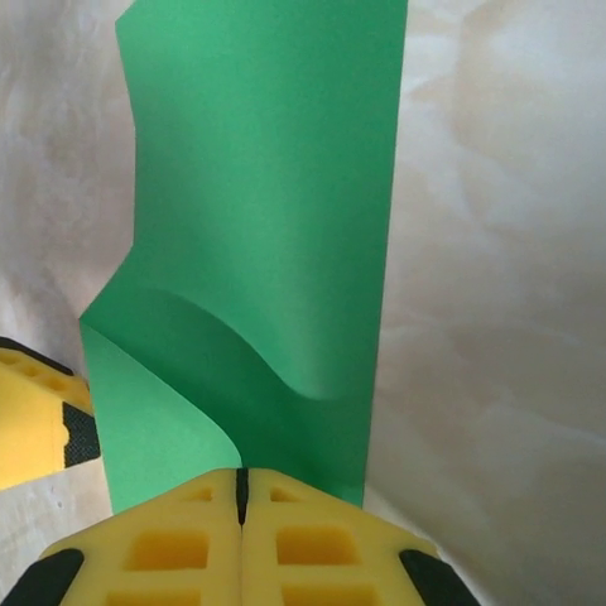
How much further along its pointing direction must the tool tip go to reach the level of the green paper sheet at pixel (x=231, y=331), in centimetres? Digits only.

4

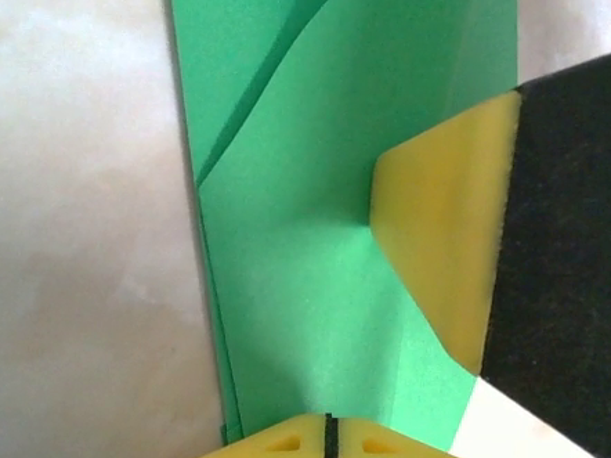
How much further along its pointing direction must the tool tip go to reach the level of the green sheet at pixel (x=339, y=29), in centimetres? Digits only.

3

